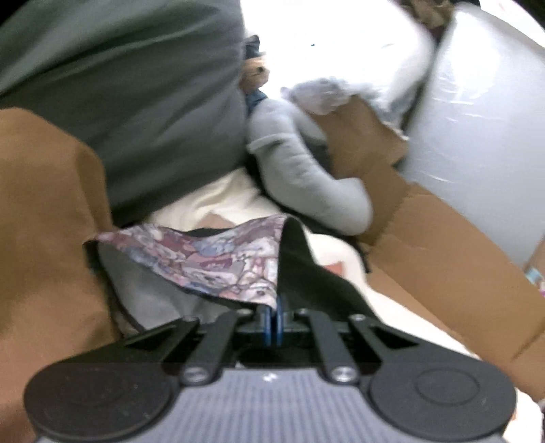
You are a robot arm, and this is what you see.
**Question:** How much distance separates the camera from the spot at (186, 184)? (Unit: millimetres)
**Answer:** 355 millimetres.

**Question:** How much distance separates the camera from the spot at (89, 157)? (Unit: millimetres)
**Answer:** 179 millimetres.

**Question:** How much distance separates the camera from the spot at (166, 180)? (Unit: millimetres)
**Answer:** 325 millimetres.

